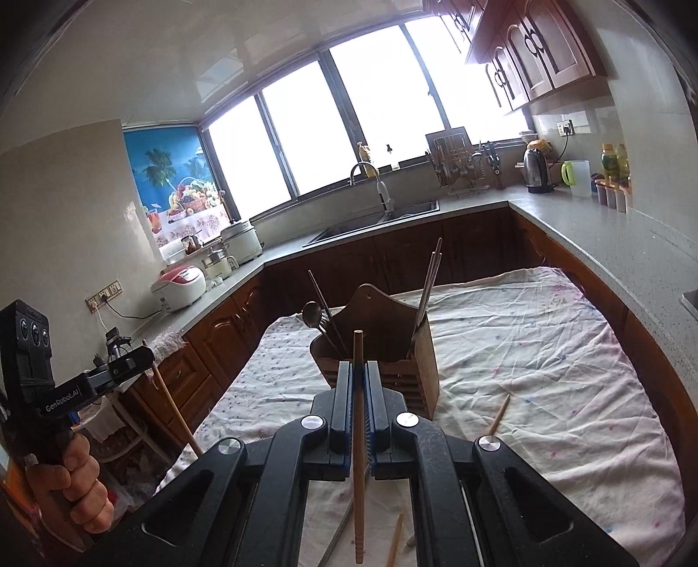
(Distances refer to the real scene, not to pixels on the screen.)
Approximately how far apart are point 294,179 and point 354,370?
2262 millimetres

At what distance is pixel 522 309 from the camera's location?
0.46 meters

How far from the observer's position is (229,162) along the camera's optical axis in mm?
2085

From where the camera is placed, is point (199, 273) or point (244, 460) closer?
point (244, 460)

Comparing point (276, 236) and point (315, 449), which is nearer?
point (315, 449)

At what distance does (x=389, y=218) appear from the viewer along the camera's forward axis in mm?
1525

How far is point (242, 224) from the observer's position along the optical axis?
5.903ft

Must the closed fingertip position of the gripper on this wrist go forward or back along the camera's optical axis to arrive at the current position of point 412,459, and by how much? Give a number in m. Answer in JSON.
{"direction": "back", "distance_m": 0.064}

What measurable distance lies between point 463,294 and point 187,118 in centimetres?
270.4

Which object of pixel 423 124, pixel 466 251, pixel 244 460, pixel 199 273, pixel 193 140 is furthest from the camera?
pixel 193 140

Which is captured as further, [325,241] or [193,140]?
[193,140]

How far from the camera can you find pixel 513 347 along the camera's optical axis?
38.5cm

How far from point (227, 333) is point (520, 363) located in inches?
50.53

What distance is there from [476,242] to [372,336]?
1.08 m

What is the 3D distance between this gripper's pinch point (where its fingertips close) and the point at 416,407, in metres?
0.24

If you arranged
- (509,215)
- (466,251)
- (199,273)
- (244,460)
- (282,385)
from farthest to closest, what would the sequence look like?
(199,273), (466,251), (509,215), (282,385), (244,460)

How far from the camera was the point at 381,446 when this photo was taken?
2.78 inches

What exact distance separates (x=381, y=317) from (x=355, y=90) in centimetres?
202.0

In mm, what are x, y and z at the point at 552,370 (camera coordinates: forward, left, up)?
(308, -291, -106)

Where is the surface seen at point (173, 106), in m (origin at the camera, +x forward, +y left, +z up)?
(1.358, 1.458, 1.550)

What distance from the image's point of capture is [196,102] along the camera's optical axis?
4.988 feet

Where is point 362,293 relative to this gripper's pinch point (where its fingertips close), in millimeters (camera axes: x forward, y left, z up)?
(224, -9, 44)

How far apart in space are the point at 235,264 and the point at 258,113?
4.491 ft

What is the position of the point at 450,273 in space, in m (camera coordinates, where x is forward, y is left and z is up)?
(1.321, -0.493, 0.132)

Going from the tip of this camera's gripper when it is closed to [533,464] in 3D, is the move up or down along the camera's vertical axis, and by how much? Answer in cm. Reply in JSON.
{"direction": "down", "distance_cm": 15.0}

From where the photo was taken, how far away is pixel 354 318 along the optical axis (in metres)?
0.37

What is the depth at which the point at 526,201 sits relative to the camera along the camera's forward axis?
94.4cm
